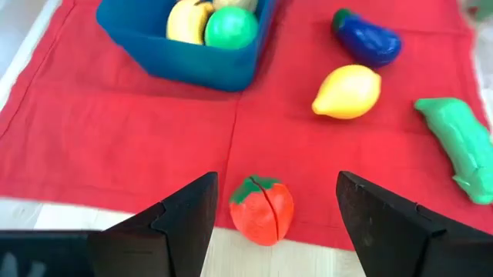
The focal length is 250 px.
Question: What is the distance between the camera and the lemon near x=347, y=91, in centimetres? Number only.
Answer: 19.1

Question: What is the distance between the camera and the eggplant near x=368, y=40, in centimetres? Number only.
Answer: 22.3

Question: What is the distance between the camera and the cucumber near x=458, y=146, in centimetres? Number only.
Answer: 19.3

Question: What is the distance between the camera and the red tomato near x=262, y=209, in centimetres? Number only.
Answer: 14.9

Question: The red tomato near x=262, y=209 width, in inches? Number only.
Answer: 1.6

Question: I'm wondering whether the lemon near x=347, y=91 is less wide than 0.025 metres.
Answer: No.

